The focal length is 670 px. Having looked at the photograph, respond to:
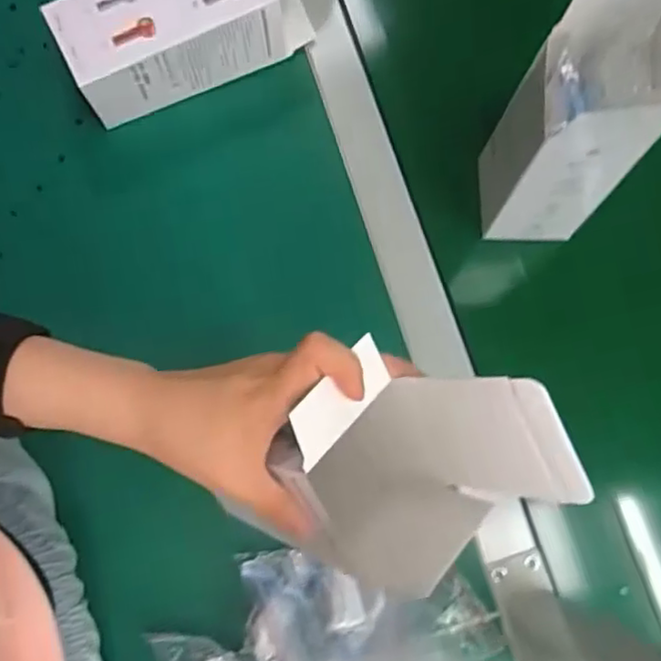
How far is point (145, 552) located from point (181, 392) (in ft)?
0.682

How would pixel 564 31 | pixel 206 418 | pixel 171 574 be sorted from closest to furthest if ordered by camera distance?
pixel 206 418 < pixel 564 31 < pixel 171 574

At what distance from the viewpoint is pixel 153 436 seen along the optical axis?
0.330 m

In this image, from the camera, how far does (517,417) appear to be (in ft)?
0.954

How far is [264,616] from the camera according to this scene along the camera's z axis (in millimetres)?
448

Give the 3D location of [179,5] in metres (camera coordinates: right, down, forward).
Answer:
(-0.113, -0.241, 0.489)

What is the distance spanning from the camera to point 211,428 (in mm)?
322

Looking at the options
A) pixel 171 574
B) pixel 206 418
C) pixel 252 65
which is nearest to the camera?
pixel 206 418

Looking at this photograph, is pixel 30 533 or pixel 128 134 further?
pixel 128 134

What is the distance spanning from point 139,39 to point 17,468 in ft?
1.028

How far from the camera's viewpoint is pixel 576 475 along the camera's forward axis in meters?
0.290

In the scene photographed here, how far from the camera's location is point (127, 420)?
13.04 inches

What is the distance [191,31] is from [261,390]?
0.312m

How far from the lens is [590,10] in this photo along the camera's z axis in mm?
380

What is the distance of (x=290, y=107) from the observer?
0.552 metres

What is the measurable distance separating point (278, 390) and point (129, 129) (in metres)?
0.344

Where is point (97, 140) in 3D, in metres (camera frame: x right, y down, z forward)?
(-0.195, -0.158, 0.551)

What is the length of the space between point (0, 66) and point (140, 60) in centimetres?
16.0

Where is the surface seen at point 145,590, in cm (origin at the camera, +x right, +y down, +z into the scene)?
(-13.0, 18.1, 46.9)

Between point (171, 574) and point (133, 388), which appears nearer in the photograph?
point (133, 388)

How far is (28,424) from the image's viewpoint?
34.2 centimetres

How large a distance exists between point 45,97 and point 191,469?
389mm

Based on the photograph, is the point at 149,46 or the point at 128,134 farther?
the point at 128,134
